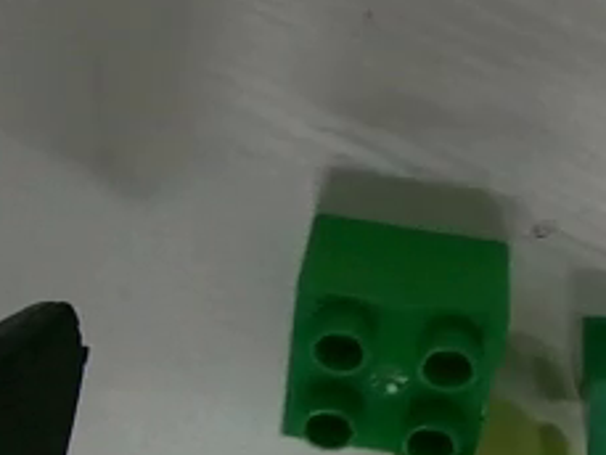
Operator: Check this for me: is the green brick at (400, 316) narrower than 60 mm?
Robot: yes
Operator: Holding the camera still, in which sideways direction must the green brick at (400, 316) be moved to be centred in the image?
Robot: left
